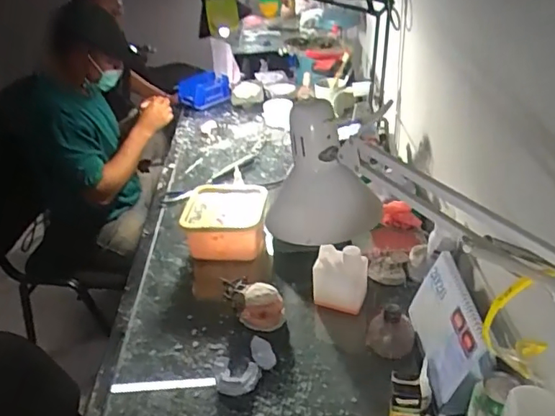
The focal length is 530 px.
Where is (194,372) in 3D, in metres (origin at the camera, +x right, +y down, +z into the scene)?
(-0.140, 0.277, 0.894)

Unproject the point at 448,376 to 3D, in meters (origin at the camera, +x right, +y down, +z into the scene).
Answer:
(0.252, 0.249, 0.785)

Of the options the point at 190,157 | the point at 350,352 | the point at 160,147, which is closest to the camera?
the point at 350,352

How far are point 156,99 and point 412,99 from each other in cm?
75.5

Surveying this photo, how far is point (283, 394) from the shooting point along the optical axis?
0.841 meters

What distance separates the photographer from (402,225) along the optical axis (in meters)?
1.028

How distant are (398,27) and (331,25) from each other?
20.18 inches

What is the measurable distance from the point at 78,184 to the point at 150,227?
49.4cm

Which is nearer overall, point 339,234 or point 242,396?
point 339,234

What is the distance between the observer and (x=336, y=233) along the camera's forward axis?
663 mm

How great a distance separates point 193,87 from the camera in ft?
5.776

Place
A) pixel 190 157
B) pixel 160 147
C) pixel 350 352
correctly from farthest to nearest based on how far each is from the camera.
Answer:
pixel 160 147 → pixel 190 157 → pixel 350 352

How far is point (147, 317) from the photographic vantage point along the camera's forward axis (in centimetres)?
100.6

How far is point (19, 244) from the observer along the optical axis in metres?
1.704

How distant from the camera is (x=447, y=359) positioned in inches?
31.33

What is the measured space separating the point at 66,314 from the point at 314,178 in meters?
1.286

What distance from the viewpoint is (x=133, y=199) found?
1.620 meters

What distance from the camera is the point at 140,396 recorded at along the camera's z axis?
2.865 feet

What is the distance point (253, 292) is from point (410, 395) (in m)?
0.336

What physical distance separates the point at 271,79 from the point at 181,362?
124.6cm

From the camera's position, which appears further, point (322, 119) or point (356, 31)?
point (356, 31)

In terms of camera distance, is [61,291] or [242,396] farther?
[61,291]

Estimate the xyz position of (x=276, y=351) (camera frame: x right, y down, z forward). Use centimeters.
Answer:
(-0.2, 24.6, 90.9)
